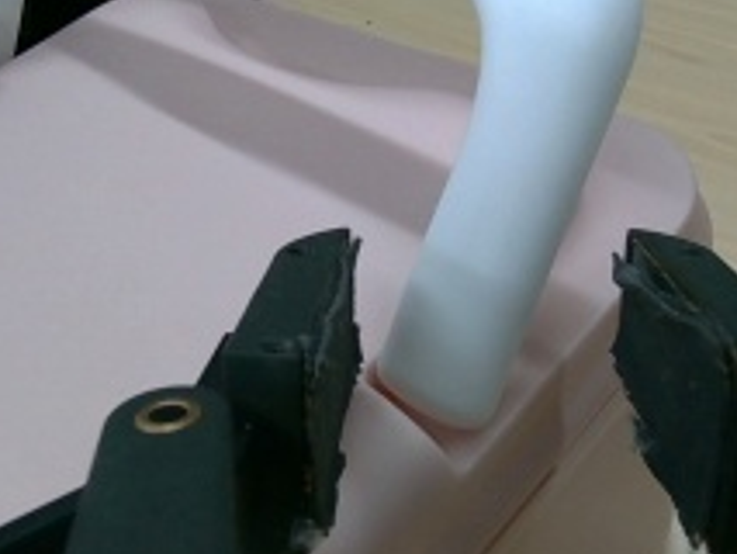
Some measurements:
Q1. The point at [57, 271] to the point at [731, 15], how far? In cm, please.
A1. 41.1 cm

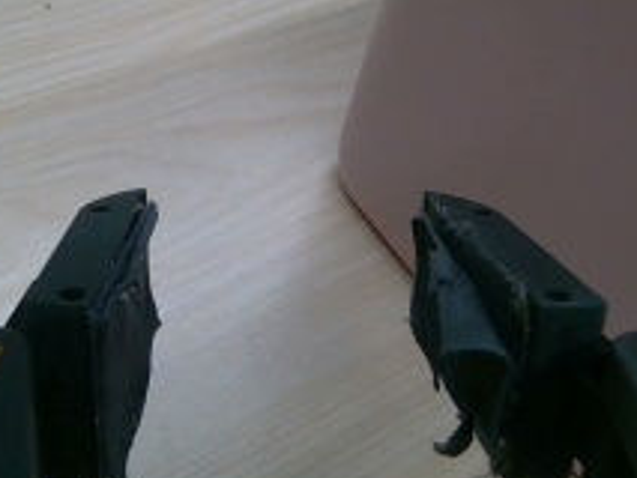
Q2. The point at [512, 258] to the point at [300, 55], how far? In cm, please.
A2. 17.3 cm

